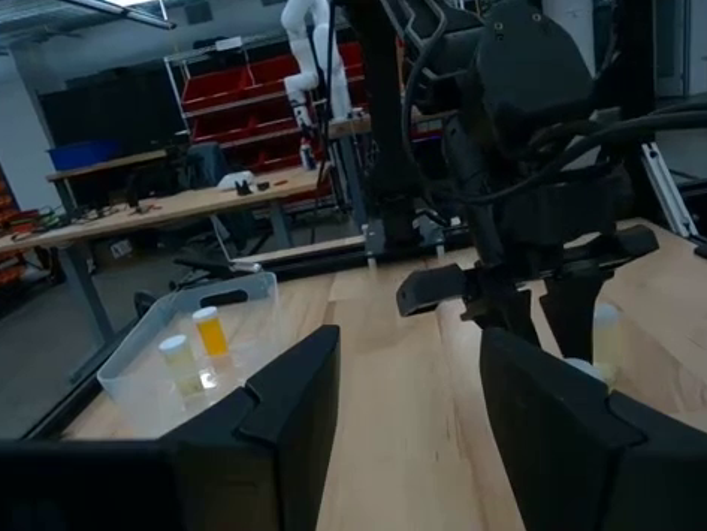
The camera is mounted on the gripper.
- Give the depth of the point at 129,376 relative to the camera. [meters] Round it. Tell me briefly.
- About 0.52 m.
- Between the point at 136,196 and the point at 18,136, what's the distance? [meters] Round it. Tell me briefly.
- Just about 2.83 m.
- From where this photo was taken, how far away is the point at 311,286? [meters] Round it. Answer in a sentence.
- The depth is 0.72 m.
- Is the point at 136,196 located more distant from the camera compared to the point at 499,174? Yes or no?
- Yes
- Which of these is closer to the viewer: the point at 465,323 or the point at 88,118? Answer in a sentence.
- That's the point at 465,323.
- Work out how far the point at 18,136 is from the camera's viewpoint. [meters] Round it. Tell me briefly.
- Looks like 4.98 m.
- Q: distance between the point at 465,323 and the point at 129,376? [meters] Round it. Tell me briefly.
- About 0.36 m apart.
- I want to know how far the point at 499,174 is from the point at 88,118. [meters] Round it. Tell me briefly.
- roughly 5.32 m
